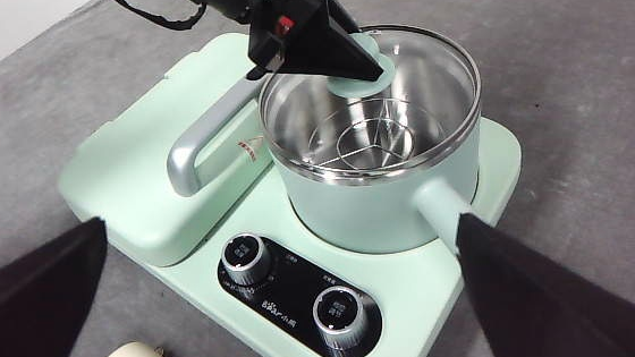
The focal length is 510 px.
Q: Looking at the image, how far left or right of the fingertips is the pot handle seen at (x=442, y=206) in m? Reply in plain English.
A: The horizontal offset in the image from the tool tip to the pot handle seen at (x=442, y=206) is 0.098 meters to the right.
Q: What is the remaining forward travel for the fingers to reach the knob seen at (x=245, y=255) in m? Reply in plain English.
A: Depth-wise, along the approach, the knob seen at (x=245, y=255) lies in front of the fingers by 0.207 meters.
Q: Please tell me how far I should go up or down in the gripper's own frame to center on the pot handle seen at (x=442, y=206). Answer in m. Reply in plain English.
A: The up/down move of the end effector in its own frame that lines it up with the pot handle seen at (x=442, y=206) is 0.097 meters down.
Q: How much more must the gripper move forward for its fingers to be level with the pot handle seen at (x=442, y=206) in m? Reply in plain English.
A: Moving straight along its axis, the tool tip reaches the level of the pot handle seen at (x=442, y=206) after 0.167 meters.
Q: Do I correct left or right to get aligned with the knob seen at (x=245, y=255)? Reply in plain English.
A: Relative to the gripper, the knob seen at (x=245, y=255) is on the left.
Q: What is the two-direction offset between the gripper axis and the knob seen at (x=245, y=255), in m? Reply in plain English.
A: The alignment correction needed for the knob seen at (x=245, y=255) in gripper coordinates is 0.027 meters to the left and 0.164 meters down.
